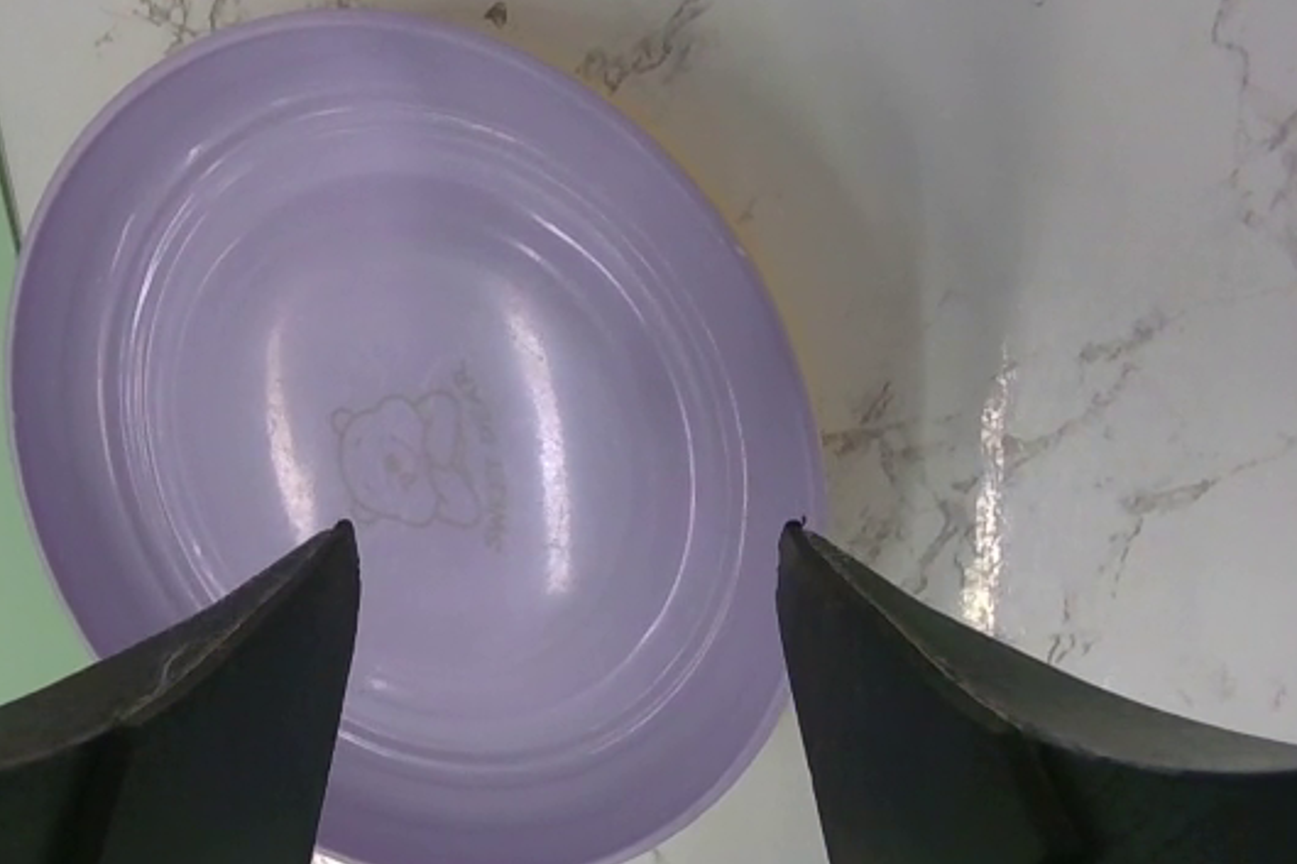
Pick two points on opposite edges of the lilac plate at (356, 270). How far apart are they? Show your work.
True span ≈ 19.3 cm
Opposite edges: (79, 139), (764, 735)
Span in the image = sqrt((764 - 79)^2 + (735 - 139)^2) = 908 px
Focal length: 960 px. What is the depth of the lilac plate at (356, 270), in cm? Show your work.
Distance from the camera = focal length * true span / span in the image = 960 * 19.3 / 908 = 20.4 cm
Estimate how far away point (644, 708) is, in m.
0.229
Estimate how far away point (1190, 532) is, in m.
0.194
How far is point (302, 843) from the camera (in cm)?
11.8
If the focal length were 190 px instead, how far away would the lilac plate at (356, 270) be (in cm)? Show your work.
Distance from the camera = focal length * true span / span in the image = 190 * 19.3 / 908 = 4.0 cm
